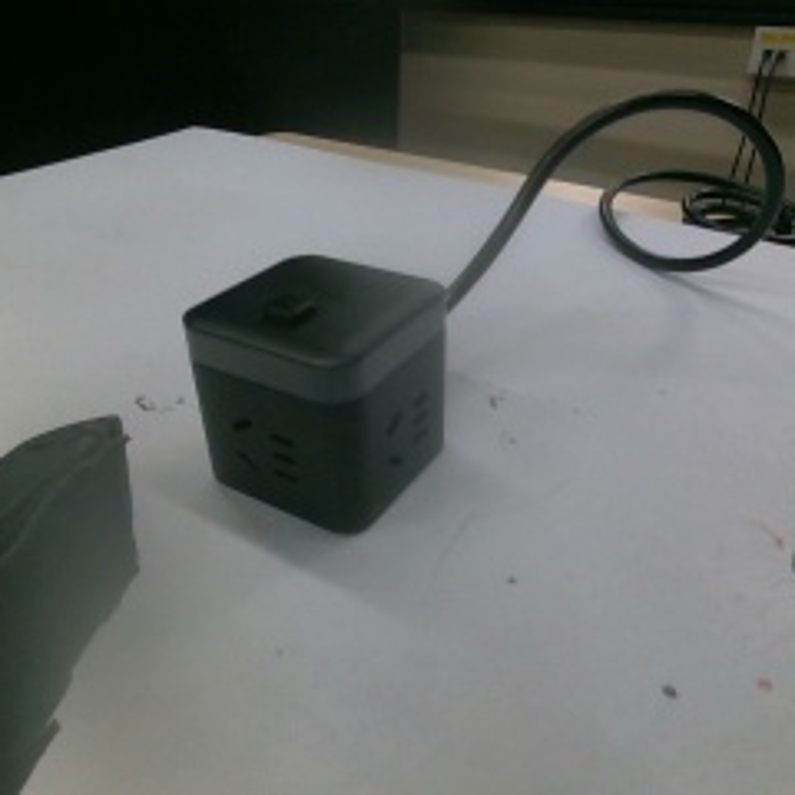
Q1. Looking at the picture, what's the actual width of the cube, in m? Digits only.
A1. 0.07

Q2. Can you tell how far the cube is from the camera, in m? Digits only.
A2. 0.18

